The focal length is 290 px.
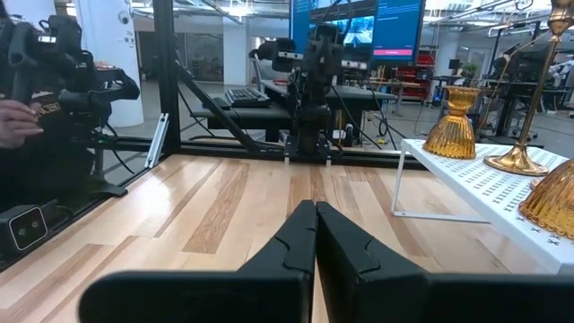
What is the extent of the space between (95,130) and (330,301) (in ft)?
2.885

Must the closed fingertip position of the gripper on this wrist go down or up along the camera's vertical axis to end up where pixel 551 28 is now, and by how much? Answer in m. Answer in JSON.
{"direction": "up", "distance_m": 0.166}

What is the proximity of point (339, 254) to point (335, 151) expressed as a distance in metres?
0.726

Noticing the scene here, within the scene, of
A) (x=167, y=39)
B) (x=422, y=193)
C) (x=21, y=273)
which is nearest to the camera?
(x=21, y=273)

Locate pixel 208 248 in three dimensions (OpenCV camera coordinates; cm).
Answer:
(-10.9, 11.2, 39.2)

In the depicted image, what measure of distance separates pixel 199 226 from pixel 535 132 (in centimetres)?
490.3

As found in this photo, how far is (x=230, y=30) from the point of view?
3.979 meters

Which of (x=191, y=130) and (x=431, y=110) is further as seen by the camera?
(x=431, y=110)

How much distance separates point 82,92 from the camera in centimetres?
71.9

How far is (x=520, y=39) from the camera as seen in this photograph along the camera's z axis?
385.5cm

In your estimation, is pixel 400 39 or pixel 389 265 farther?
pixel 400 39

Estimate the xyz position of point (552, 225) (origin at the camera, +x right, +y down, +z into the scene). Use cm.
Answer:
(19.4, 4.5, 21.3)

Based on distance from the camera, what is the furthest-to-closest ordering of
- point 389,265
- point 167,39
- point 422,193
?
point 167,39, point 422,193, point 389,265

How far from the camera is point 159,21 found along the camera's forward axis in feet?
2.165

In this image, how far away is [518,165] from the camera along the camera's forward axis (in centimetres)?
34.5

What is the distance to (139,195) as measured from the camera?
527 millimetres

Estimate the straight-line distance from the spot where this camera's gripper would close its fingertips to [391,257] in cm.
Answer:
4.7

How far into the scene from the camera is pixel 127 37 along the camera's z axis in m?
3.459

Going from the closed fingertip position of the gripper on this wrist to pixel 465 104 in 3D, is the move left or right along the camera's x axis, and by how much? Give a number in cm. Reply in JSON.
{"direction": "right", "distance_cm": 22.8}

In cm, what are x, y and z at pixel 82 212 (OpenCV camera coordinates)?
(-32.6, 7.5, 45.7)

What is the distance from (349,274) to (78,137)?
898 mm

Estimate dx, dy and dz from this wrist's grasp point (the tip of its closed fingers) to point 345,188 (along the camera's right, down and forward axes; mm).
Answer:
(107, 32, 499)

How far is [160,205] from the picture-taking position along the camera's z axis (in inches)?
19.51

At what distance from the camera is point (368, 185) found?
0.635 metres

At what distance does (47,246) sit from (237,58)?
4045mm

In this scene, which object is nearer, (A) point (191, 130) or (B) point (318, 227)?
(B) point (318, 227)

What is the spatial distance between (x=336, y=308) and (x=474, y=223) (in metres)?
0.524
